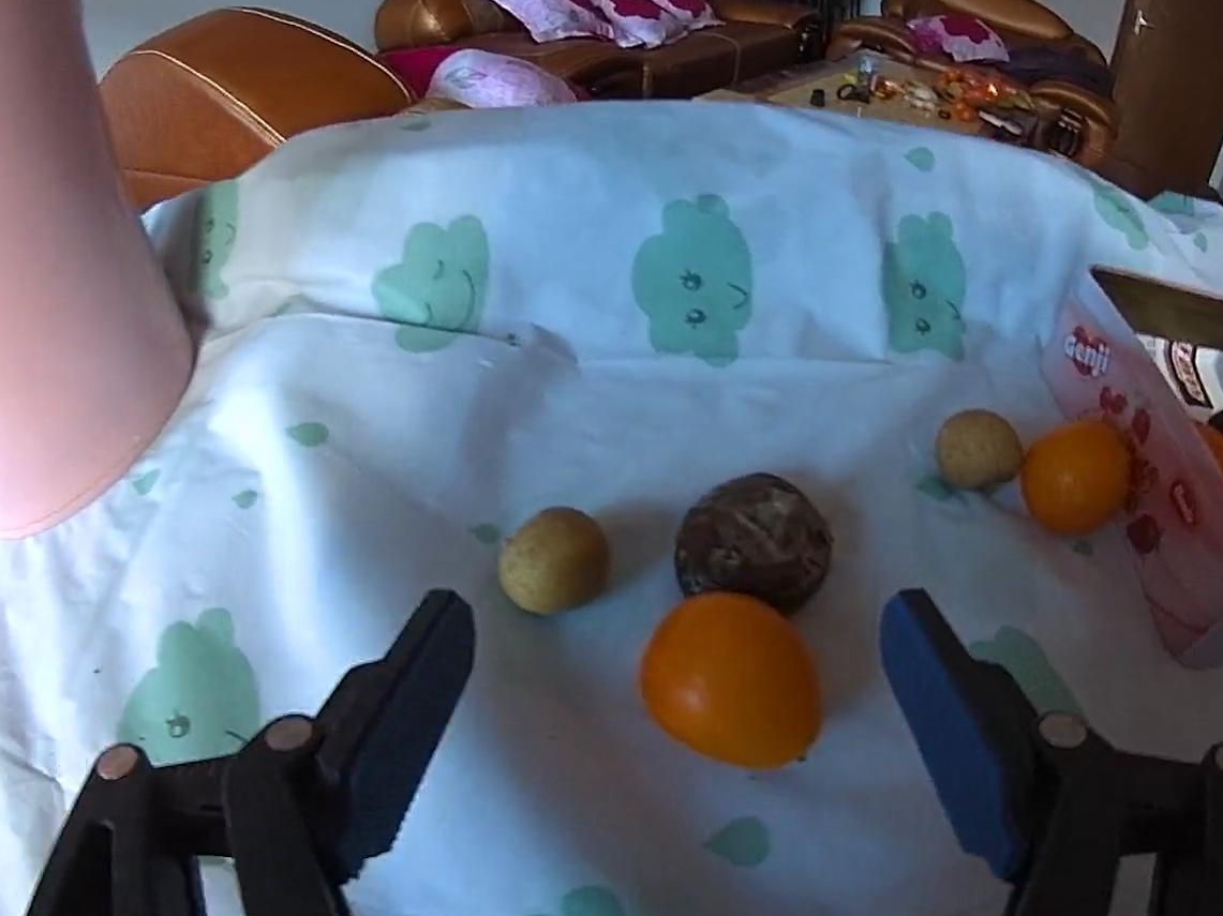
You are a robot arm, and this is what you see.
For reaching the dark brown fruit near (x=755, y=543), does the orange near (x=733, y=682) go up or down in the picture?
Up.

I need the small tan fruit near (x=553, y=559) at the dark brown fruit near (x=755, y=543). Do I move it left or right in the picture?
Right.

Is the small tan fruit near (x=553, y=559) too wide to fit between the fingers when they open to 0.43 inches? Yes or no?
Yes.

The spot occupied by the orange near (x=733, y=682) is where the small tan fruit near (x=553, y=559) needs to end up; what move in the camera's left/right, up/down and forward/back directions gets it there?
Right: 1.5 inches; down: 0.7 inches; back: 1.0 inches.

